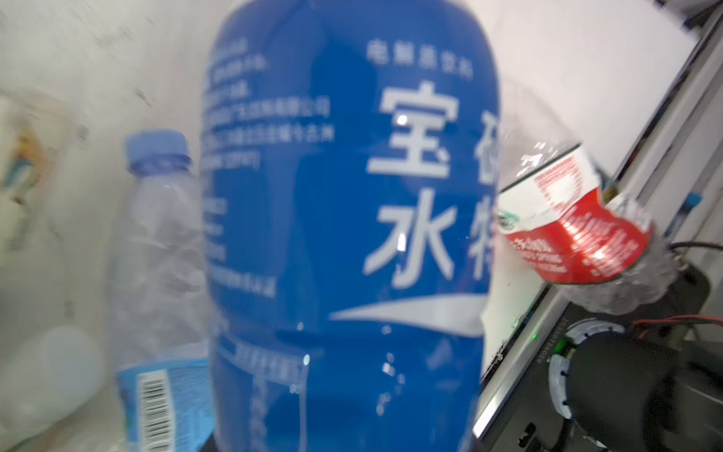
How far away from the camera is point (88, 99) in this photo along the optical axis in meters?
0.194

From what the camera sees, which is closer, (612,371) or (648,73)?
(612,371)

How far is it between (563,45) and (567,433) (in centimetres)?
24.6

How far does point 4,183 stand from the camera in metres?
0.155

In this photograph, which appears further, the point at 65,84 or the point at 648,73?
the point at 648,73

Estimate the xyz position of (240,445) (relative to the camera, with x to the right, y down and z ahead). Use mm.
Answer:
(-20, 34, 54)

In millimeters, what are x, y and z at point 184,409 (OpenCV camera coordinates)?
(-84, 80, 150)

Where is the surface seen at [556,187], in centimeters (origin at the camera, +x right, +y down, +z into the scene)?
(9.9, -1.9, 17.0)

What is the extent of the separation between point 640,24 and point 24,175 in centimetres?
41.6

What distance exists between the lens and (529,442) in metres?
0.216

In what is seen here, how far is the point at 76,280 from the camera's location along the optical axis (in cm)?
19.0

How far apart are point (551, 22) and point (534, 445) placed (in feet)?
0.891

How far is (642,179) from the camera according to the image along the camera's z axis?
0.242 metres

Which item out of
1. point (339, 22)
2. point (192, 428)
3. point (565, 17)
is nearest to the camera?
point (339, 22)

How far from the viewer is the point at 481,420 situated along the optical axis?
0.221 meters

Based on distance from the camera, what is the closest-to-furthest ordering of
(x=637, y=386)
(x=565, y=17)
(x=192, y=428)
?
(x=192, y=428) → (x=637, y=386) → (x=565, y=17)

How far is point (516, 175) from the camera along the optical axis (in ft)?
0.577

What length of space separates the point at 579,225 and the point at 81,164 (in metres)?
0.292

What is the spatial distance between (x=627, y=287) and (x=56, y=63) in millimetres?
355

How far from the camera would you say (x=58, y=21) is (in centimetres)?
19.3

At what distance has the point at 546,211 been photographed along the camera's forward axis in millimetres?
170

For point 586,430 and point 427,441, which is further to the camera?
point 586,430

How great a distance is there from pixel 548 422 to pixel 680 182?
18.7cm
